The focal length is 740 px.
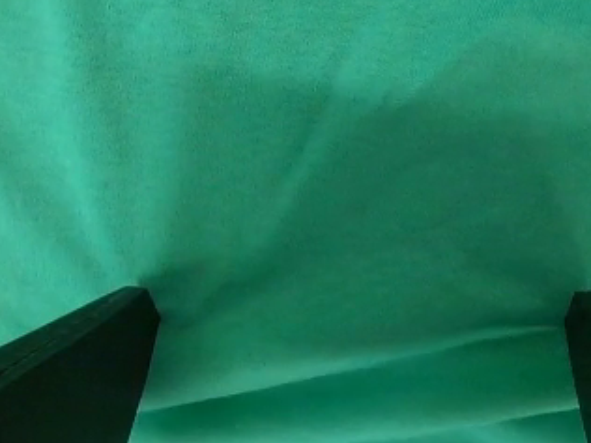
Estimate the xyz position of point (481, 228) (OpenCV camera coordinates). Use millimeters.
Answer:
(34, 1, 130)

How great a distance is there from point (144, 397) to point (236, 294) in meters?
0.031

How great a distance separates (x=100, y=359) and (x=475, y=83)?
7.9 cm

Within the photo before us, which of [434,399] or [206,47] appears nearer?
[206,47]

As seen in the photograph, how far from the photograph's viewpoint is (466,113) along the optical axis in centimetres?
12.2

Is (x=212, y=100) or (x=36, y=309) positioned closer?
(x=212, y=100)

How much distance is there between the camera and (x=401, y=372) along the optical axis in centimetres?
14.8

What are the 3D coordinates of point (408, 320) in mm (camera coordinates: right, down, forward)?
(22, 19, 140)

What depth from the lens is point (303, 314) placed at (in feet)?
0.464

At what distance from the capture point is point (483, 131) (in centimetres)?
12.3

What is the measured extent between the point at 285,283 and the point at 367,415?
3.6cm

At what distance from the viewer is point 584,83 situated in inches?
4.57

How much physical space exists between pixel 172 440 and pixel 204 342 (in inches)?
1.07

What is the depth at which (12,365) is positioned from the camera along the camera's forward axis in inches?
4.22

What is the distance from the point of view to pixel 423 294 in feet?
0.451

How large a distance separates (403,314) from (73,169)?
65 millimetres

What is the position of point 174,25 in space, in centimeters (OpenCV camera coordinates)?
(-1.9, -3.2, 12.2)

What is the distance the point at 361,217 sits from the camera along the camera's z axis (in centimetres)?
13.3

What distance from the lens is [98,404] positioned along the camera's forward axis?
0.422 ft

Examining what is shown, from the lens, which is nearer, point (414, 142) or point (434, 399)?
point (414, 142)

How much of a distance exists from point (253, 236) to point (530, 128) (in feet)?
0.175
